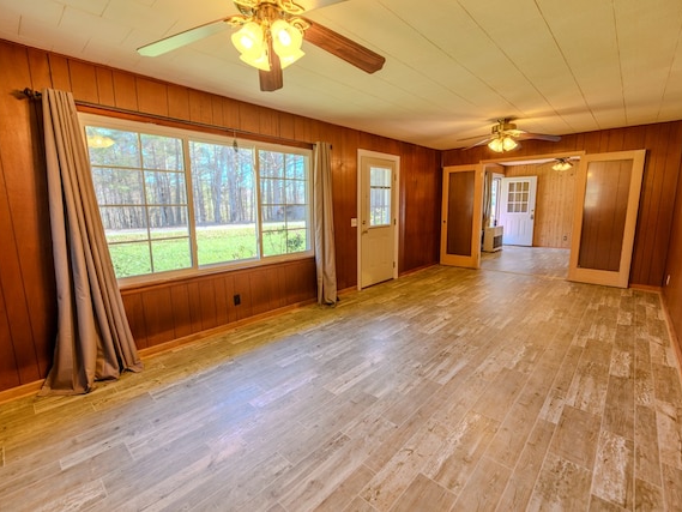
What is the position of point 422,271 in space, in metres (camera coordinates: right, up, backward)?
(1.60, -0.30, -6.14)

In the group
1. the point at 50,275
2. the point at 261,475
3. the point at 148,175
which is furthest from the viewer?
the point at 148,175

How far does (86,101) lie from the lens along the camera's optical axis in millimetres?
2434

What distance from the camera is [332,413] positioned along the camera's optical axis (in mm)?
2070

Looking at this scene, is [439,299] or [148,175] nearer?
[148,175]

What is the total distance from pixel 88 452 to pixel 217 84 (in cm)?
282

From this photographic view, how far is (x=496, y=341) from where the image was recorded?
9.91ft

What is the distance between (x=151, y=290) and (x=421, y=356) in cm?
245

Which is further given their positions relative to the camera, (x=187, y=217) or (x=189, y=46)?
(x=187, y=217)

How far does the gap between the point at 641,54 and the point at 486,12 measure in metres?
1.39

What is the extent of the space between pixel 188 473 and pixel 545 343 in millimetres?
3022

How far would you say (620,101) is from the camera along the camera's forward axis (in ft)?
10.7

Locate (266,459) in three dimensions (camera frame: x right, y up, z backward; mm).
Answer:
(-391, -1085, -1711)

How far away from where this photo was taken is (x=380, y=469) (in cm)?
162

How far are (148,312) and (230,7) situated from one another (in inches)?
95.6

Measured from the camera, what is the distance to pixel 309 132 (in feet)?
13.0

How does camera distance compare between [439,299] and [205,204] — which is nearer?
[205,204]

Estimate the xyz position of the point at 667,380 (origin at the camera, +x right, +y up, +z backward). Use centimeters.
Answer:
(245, -93, -230)

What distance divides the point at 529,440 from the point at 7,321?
3441mm

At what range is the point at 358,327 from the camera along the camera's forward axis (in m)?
3.43

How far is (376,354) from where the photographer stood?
2.84m

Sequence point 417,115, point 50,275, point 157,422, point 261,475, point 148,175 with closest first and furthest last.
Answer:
point 261,475 < point 157,422 < point 50,275 < point 148,175 < point 417,115

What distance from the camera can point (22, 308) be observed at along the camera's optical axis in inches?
91.1
